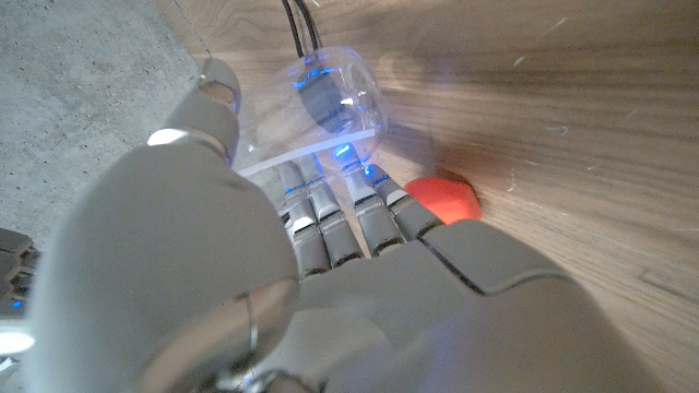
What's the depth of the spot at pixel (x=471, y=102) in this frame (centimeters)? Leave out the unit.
13.8

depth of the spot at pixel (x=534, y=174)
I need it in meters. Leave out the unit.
0.138

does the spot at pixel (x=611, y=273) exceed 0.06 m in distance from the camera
yes

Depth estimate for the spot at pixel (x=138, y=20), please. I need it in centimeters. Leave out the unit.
60.7

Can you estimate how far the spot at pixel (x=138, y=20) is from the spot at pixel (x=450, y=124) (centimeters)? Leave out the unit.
82.0

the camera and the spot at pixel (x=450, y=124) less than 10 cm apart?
no

